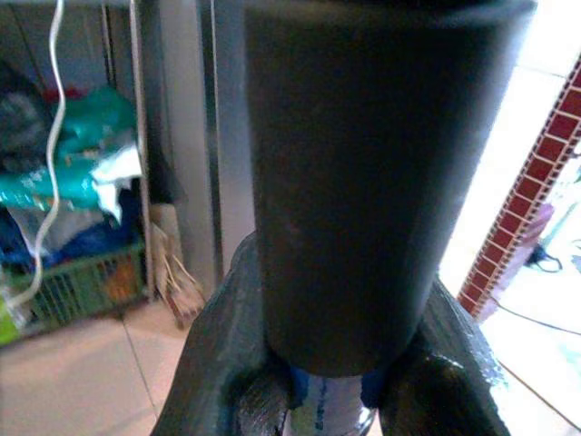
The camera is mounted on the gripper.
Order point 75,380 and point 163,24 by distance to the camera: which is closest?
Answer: point 163,24
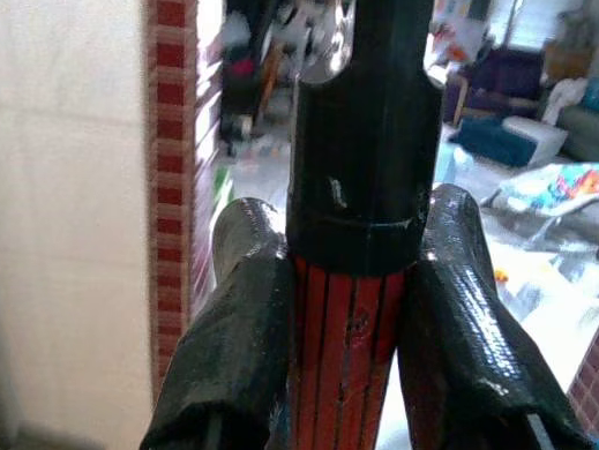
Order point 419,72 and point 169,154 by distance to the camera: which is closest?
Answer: point 419,72
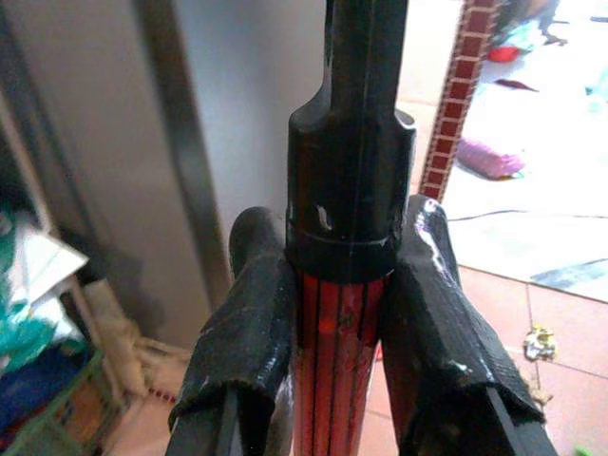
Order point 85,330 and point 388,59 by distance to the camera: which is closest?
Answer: point 388,59
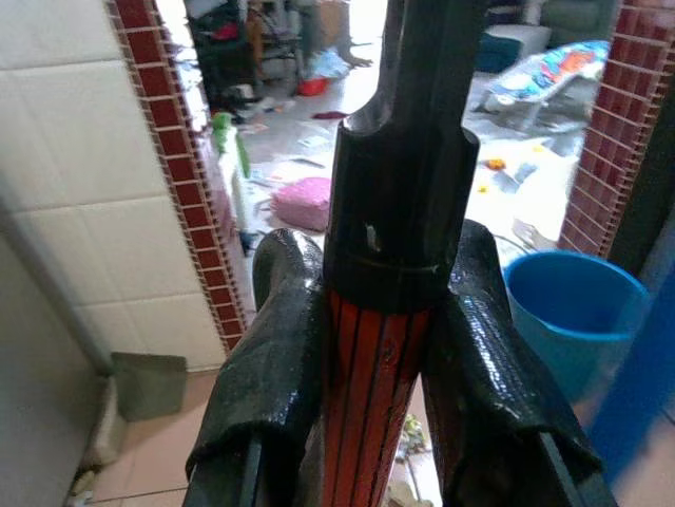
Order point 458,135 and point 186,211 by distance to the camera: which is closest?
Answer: point 458,135
